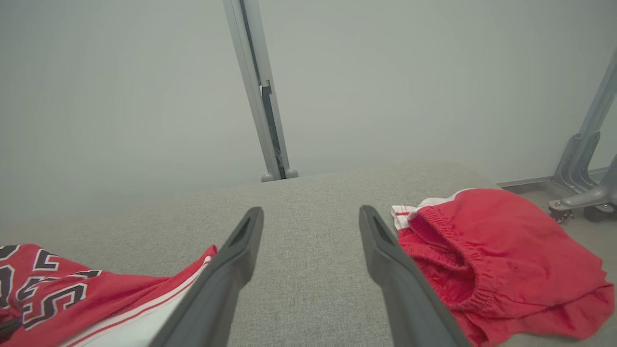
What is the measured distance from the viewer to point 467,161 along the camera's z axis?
0.769m

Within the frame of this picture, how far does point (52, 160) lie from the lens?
2.172 ft

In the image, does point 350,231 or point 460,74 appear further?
point 460,74

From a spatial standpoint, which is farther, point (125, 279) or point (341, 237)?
point (341, 237)

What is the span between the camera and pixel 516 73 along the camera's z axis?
0.632 metres

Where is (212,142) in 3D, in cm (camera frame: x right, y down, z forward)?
(-27.3, -14.3, 67.9)

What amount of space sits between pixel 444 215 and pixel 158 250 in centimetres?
34.0

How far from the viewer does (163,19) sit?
1.714ft

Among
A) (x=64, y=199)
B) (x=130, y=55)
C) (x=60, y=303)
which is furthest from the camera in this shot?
(x=64, y=199)

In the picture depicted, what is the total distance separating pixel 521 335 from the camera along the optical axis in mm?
174

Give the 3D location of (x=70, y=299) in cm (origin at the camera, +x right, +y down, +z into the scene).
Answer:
(-20.7, 9.3, 19.7)

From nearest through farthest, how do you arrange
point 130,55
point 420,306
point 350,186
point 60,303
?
point 420,306
point 60,303
point 350,186
point 130,55

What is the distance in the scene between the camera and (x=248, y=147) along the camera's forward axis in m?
0.697

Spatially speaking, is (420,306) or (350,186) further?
(350,186)

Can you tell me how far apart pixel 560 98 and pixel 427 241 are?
2.716 ft

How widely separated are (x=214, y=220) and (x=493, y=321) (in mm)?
332

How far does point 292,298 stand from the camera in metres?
0.225

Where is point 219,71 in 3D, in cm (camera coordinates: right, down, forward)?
(-22.2, -30.2, 58.8)

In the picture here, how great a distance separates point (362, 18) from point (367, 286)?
0.601m

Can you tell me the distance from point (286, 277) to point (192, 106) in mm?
569

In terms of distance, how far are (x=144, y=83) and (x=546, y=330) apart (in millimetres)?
817

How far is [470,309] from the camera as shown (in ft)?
0.586

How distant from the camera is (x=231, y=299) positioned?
7.0cm
